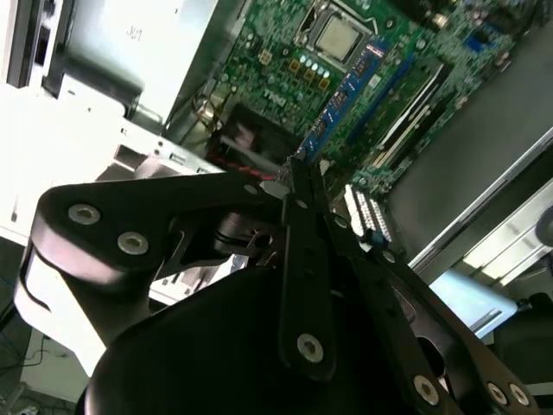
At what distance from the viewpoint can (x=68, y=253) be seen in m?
0.070

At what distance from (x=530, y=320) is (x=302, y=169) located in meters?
1.233

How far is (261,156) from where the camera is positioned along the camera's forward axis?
0.261 meters

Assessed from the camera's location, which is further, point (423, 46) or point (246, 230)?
point (423, 46)

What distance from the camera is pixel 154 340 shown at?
61mm

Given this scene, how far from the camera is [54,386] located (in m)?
2.035

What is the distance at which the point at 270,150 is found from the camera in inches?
11.88

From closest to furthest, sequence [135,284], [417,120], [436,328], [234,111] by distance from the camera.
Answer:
[135,284]
[436,328]
[234,111]
[417,120]

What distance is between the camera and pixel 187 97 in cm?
29.7

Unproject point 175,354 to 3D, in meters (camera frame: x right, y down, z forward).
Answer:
(-0.018, 0.027, 0.061)

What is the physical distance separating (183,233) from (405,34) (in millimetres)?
338

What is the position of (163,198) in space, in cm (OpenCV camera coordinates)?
(-3.0, -0.2, 9.3)

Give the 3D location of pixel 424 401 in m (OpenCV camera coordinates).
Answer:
(0.028, 0.037, 0.064)

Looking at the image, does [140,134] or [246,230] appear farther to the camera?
[140,134]

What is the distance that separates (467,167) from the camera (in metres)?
0.303

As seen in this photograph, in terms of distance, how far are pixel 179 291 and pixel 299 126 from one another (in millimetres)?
342

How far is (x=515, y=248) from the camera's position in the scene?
49.3cm

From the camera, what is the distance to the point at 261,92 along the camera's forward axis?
0.376 meters

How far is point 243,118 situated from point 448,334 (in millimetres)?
261

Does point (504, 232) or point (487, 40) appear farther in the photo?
point (504, 232)

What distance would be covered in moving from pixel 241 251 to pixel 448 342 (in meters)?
0.067

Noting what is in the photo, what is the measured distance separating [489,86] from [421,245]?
0.188m

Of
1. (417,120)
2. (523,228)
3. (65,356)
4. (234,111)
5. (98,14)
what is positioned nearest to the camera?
(98,14)
